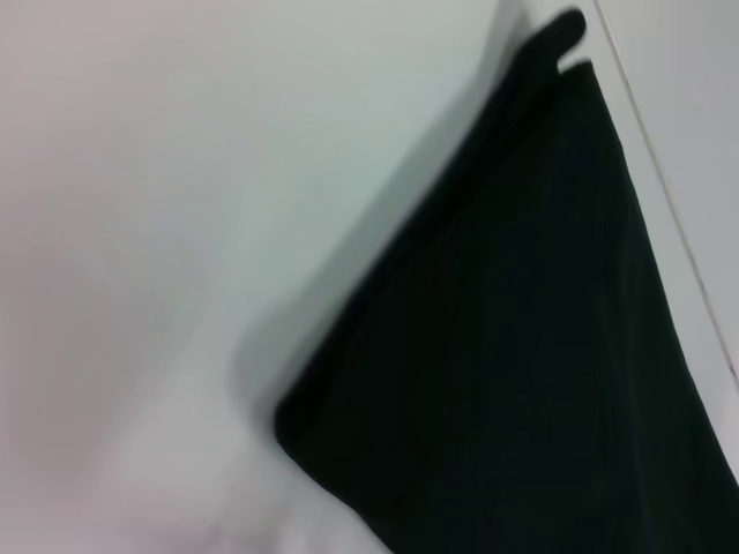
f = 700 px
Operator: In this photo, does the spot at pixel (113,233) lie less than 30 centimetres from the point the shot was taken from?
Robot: yes
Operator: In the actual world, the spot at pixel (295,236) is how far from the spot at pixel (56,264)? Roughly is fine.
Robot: 7 centimetres
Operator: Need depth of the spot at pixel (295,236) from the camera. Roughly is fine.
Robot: 19 centimetres
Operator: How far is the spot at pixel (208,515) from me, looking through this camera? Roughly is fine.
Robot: 17 centimetres
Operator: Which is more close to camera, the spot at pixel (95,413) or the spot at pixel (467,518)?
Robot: the spot at pixel (95,413)
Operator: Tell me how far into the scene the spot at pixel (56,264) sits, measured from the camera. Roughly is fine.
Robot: 14 centimetres
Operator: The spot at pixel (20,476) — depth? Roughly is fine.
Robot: 14 centimetres
